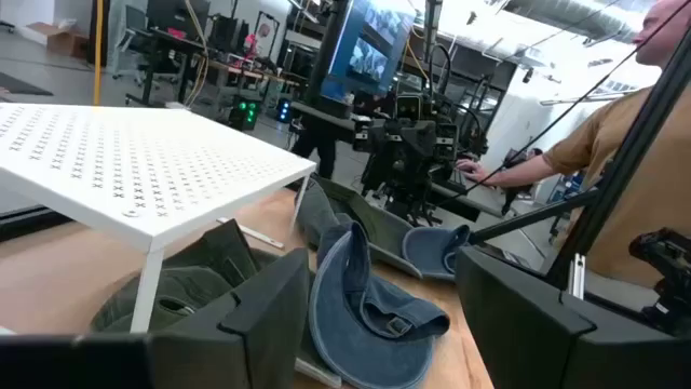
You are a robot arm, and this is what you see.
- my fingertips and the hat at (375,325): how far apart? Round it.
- 12 in.
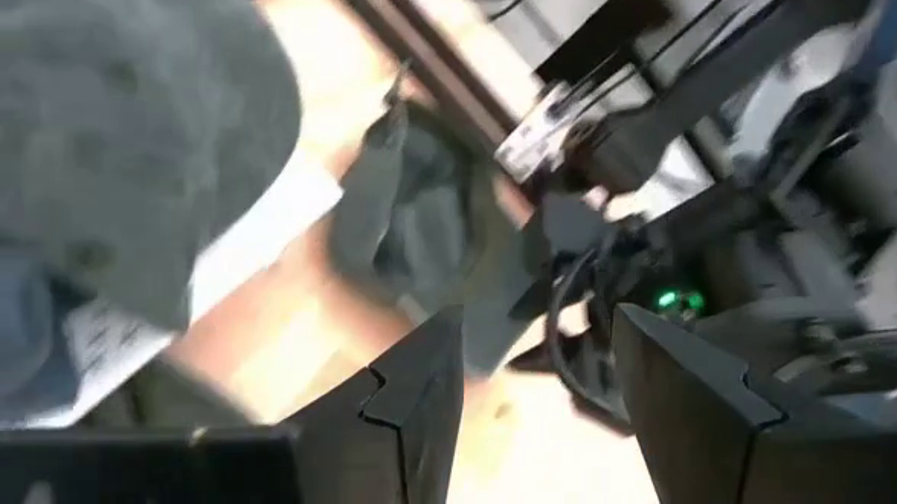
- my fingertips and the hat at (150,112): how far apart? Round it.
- 6 in.
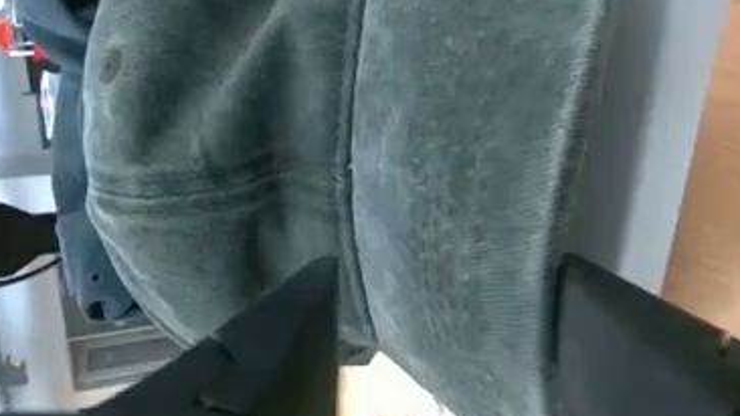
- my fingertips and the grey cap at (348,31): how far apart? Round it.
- 3 in.
